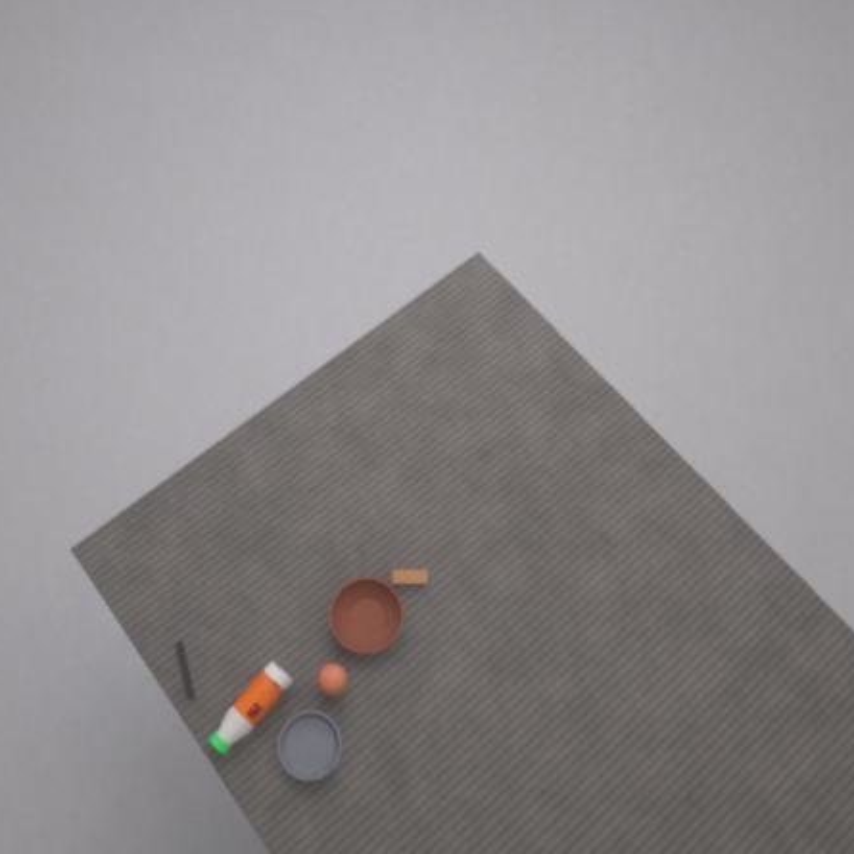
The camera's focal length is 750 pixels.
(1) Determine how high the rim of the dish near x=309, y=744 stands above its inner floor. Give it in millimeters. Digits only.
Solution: 17
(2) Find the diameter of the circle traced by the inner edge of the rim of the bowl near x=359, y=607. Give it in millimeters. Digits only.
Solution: 101
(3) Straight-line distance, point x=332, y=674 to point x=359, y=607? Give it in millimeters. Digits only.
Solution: 109
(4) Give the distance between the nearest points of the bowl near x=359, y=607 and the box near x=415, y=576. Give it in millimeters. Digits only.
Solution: 11
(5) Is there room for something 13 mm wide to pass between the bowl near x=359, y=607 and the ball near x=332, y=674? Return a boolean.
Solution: True
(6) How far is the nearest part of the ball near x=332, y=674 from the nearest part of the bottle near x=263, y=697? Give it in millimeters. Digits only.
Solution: 36
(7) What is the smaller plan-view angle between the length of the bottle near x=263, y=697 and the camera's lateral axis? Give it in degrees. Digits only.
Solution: 50
